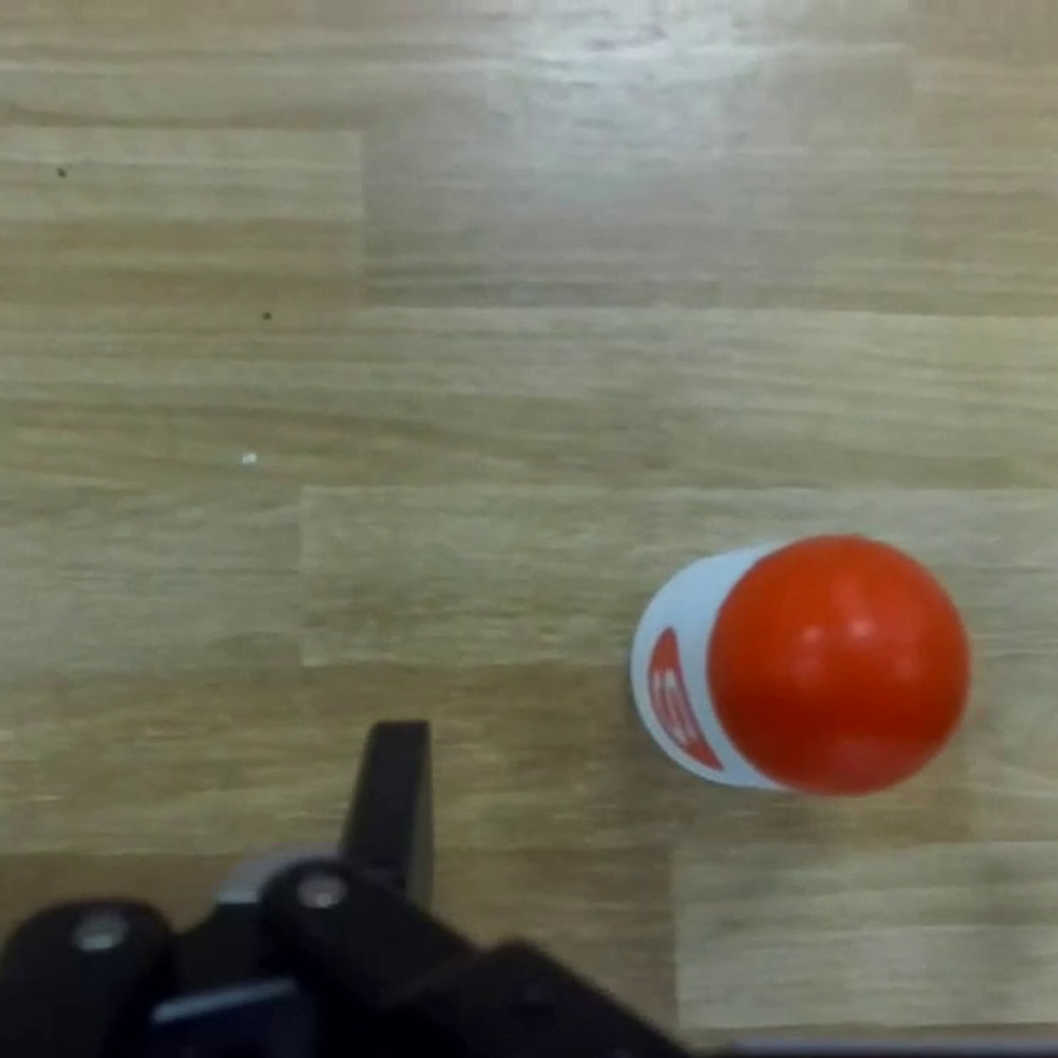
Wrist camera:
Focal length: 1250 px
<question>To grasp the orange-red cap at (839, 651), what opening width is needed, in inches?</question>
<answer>Approximately 1 in.</answer>
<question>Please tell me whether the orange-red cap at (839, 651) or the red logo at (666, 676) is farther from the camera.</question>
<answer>The more distant is the red logo.</answer>
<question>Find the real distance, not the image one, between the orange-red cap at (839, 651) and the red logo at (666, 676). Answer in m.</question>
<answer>Best guess: 0.04 m.</answer>
